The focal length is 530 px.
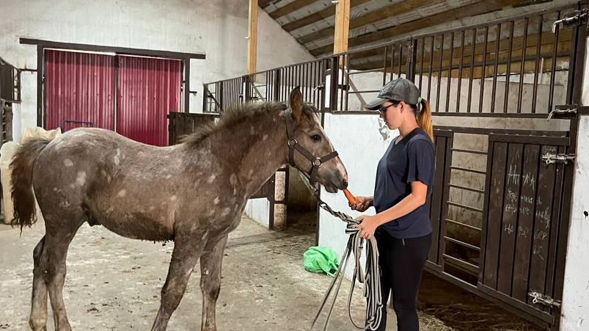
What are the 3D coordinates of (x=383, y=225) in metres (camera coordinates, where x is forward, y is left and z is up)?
(2.30, -0.39, -0.27)

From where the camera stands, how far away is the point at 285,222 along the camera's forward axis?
6441mm

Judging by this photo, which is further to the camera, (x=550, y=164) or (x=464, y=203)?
(x=464, y=203)

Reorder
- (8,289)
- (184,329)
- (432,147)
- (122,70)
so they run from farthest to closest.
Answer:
(122,70), (8,289), (184,329), (432,147)

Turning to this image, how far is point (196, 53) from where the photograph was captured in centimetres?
1015

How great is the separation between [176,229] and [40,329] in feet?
3.25

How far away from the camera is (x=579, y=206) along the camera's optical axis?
7.16 feet

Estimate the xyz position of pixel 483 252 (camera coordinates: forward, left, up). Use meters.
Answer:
(2.80, -1.02, -0.47)

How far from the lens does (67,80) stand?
31.2ft

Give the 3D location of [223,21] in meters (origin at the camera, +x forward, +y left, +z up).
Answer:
(10.32, 1.37, 2.77)

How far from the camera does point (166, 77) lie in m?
10.1

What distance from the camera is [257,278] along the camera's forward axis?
4.31 metres

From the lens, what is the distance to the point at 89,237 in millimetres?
5442

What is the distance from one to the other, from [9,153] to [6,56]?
4.11m

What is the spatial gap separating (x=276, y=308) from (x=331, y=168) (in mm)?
1542

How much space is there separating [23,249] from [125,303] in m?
1.89

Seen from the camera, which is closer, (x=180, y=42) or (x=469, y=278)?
(x=469, y=278)

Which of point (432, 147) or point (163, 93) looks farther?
point (163, 93)

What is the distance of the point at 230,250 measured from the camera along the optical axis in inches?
207

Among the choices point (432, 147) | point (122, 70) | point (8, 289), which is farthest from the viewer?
point (122, 70)

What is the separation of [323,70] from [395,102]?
10.8 feet

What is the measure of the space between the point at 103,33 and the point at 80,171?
7.83 m

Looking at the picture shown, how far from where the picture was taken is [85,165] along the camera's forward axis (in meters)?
2.52
